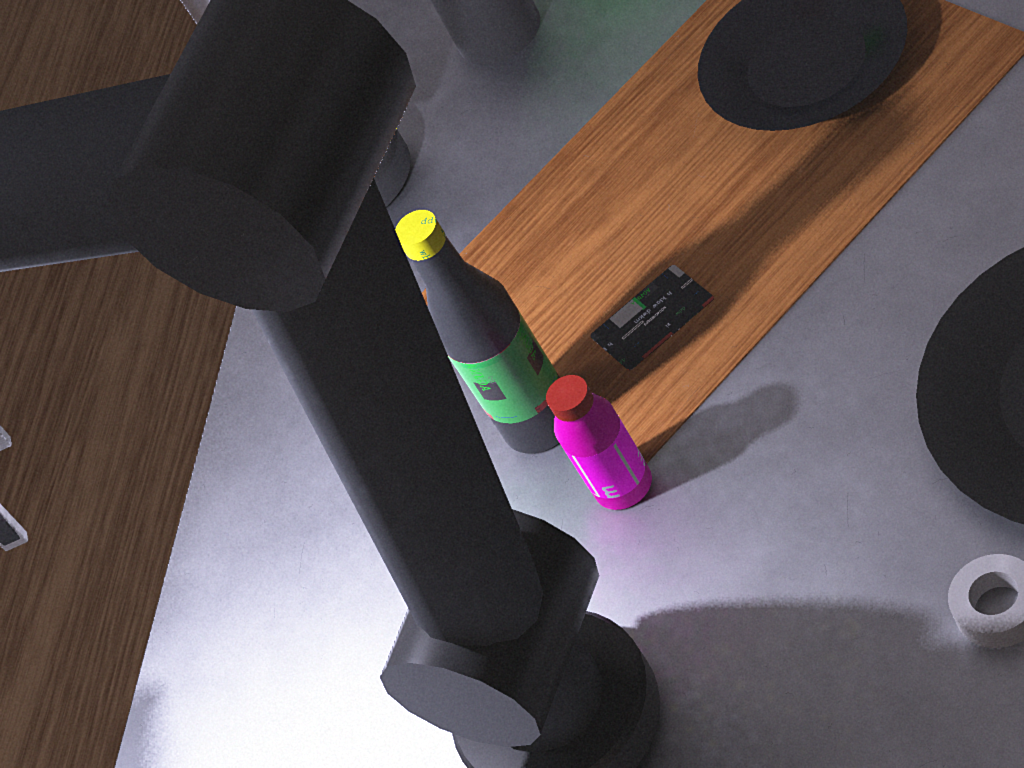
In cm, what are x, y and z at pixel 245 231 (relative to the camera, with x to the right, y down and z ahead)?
(-11.9, -6.8, 102.4)

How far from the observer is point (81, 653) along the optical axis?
8.930 feet

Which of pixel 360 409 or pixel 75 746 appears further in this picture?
pixel 75 746

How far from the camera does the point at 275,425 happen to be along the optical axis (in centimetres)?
181.7

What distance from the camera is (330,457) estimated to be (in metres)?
1.254

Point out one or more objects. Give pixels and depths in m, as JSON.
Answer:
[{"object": "plate", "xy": [798, 59], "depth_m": 1.827}]

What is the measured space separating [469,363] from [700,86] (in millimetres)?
359

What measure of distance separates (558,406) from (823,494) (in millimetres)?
194

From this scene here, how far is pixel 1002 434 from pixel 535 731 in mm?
386

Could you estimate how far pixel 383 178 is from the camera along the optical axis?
74.68 inches

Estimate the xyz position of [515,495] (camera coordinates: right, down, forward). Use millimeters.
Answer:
(3, 82, 1682)

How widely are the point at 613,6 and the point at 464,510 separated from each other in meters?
0.790

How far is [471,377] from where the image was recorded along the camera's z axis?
1631 millimetres

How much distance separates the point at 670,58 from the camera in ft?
6.200

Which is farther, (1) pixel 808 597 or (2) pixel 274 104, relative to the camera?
(1) pixel 808 597

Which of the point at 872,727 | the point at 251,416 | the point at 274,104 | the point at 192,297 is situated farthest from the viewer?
the point at 192,297

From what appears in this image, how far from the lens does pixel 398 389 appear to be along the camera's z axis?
3.859ft

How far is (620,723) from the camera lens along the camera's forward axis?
149.1 cm
